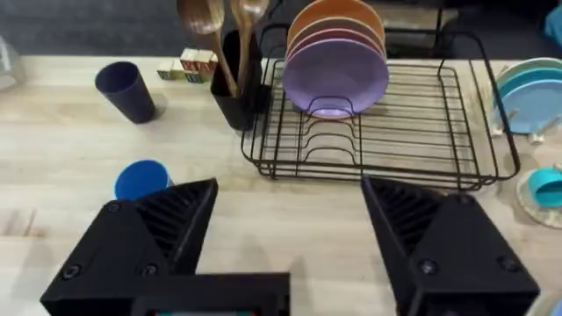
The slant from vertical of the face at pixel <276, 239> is 90°.
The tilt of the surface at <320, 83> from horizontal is 79°.
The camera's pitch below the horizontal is 61°.
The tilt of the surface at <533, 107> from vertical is 10°.
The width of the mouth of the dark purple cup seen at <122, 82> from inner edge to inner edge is 0.070 m.
